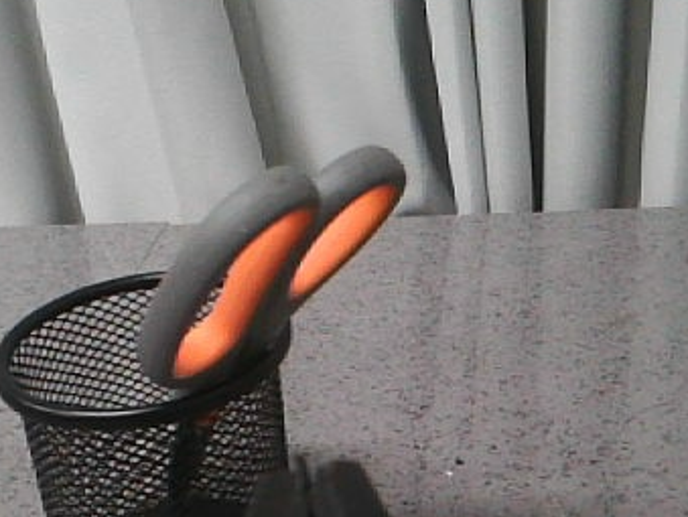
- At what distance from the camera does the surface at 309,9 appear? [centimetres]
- About 61.5 cm.
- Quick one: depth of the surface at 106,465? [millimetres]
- About 267 mm.
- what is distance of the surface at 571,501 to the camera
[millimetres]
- About 362 mm.
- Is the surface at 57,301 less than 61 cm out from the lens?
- Yep.
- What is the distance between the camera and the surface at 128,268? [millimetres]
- About 570 mm.
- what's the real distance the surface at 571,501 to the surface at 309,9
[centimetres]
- About 36.5 cm.
